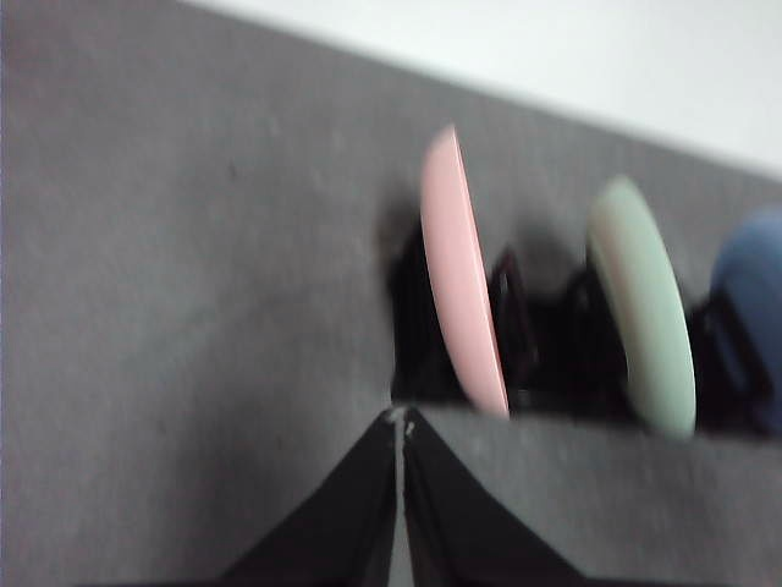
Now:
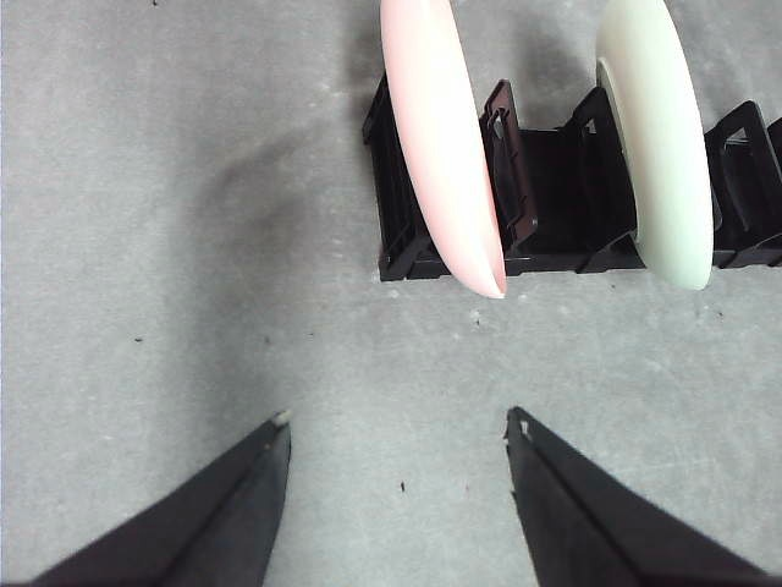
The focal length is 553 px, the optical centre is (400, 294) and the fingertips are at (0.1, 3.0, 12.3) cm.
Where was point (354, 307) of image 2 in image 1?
[365, 422]
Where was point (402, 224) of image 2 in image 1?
[417, 355]
